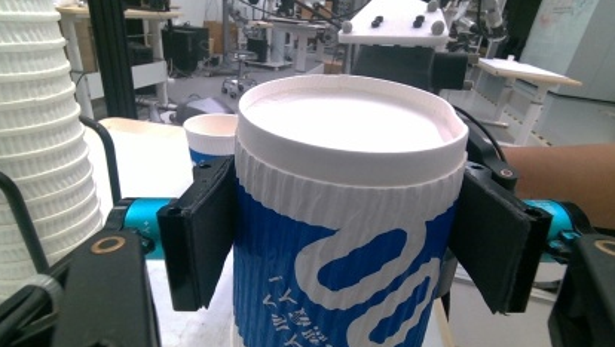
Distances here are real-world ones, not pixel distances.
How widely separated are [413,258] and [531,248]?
2.4 cm

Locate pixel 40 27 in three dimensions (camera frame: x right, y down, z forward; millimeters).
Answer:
(-143, -79, 172)

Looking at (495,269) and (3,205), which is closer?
(495,269)

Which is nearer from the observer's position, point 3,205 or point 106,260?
point 106,260

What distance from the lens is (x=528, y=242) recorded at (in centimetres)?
6.6

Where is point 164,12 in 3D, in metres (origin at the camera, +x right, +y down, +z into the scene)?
(-1.022, -1.150, 2.288)

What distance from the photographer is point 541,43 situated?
13.381ft

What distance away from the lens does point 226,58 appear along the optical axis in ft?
12.98

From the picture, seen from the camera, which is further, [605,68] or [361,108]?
[605,68]

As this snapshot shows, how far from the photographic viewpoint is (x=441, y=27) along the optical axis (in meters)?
0.15

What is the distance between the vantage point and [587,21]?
138.33 inches

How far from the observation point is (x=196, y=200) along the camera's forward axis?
0.07 metres

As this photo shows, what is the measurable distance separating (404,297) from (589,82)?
5072 millimetres

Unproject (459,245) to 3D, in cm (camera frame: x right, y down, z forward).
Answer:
(4.2, 2.0, 8.8)

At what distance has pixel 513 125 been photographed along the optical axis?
306.7 centimetres

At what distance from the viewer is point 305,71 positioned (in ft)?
8.91

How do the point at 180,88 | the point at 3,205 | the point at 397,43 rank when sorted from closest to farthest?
1. the point at 397,43
2. the point at 3,205
3. the point at 180,88

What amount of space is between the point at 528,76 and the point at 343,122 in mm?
2931

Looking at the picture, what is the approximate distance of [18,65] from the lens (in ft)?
0.54

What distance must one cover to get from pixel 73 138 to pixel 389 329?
0.22 metres

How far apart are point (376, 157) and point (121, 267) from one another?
0.173 feet

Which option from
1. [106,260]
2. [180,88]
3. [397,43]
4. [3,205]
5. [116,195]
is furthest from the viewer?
[180,88]

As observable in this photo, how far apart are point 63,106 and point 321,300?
0.672 feet
